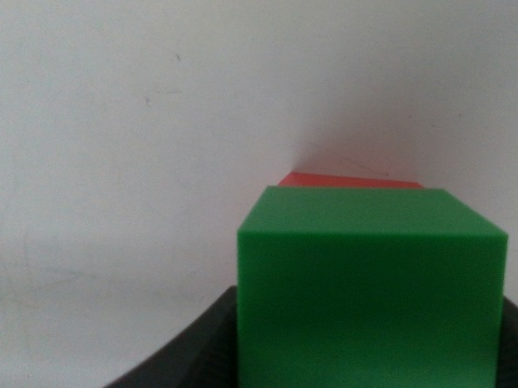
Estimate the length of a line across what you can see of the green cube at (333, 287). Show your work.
True span ≈ 5.2 cm
Edge pixels: (237, 287), (502, 287)
Span in the image = 502 - 237 = 265 px
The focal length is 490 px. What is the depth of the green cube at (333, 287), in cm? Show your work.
Distance = focal length * true span / span in the image = 490 * 5.2 / 265 = 9.6 cm
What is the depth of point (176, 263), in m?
0.185
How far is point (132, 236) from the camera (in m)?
0.183
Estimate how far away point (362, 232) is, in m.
0.094
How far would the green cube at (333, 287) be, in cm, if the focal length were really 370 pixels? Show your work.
Distance = focal length * true span / span in the image = 370 * 5.2 / 265 = 7.3 cm
